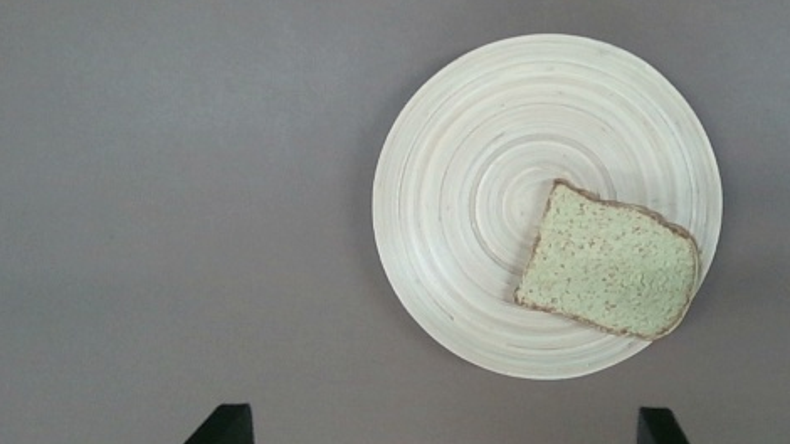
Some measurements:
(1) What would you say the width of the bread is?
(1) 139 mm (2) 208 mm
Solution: (1)
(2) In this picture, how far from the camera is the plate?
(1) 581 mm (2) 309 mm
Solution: (1)
